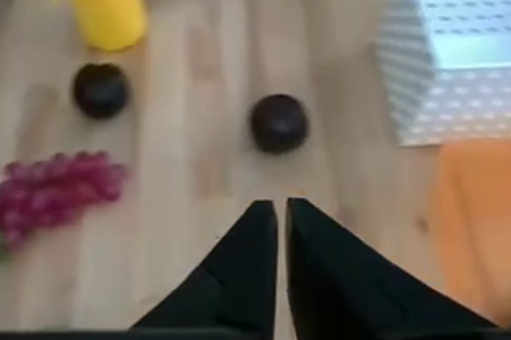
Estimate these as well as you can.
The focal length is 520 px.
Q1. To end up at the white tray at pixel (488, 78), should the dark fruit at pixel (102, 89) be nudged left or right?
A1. right

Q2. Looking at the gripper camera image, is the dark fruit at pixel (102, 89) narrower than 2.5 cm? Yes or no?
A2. no

